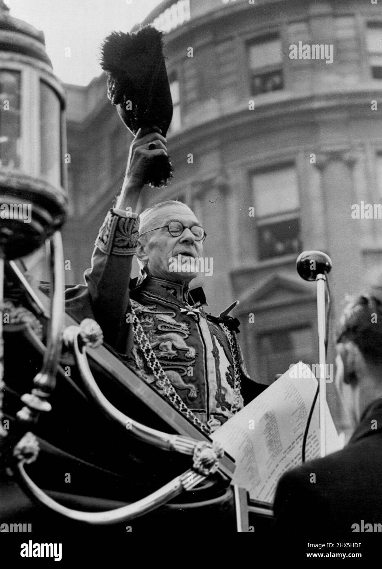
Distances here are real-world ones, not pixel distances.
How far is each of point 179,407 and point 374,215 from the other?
104 cm

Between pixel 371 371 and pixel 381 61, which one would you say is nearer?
pixel 371 371

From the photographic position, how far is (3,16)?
237 centimetres

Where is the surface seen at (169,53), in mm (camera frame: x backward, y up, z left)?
(-3572, 832, 78)

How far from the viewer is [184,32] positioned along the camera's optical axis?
3717 millimetres

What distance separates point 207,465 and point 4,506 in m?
0.61

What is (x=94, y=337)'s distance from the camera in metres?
2.80

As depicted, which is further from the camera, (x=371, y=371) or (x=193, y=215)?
(x=193, y=215)

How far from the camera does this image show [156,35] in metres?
3.28

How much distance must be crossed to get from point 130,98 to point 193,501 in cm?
129

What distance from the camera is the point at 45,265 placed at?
2984 mm

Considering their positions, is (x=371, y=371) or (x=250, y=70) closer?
(x=371, y=371)

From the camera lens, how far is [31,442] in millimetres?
2525

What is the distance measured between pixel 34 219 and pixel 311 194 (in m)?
1.74

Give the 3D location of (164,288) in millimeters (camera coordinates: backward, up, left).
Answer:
(-3617, -14, 97)

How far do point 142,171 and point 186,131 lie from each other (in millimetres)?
570

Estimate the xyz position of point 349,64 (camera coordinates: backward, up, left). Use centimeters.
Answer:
(-382, 85, -61)

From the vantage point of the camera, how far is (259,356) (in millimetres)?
3676

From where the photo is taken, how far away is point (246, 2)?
3910 mm

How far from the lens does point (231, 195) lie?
375cm

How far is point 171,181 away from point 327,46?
0.88 metres
